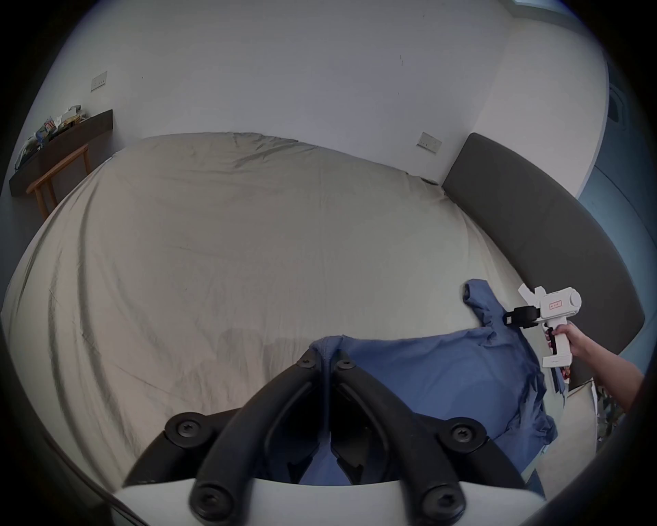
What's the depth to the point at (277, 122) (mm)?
801
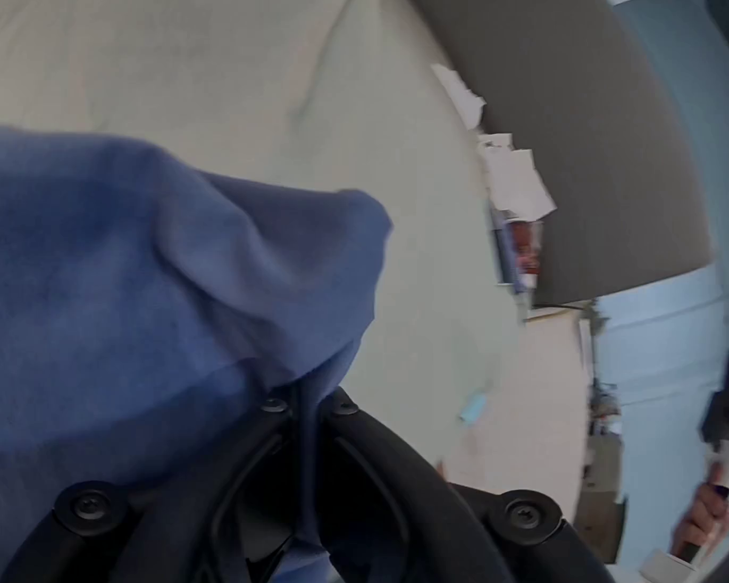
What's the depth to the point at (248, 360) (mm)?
101
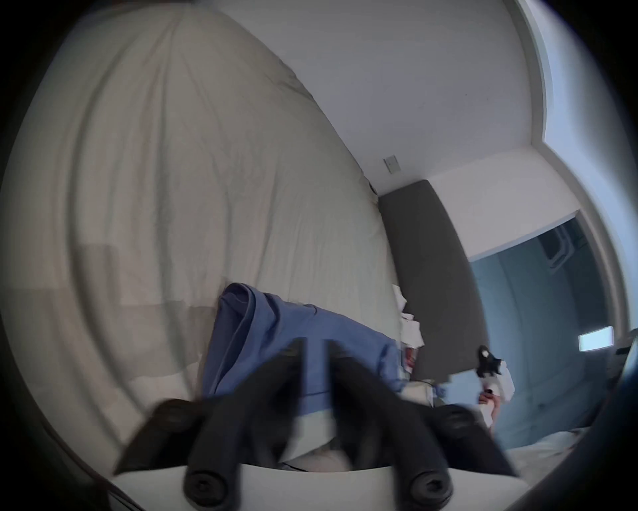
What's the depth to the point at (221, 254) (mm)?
193
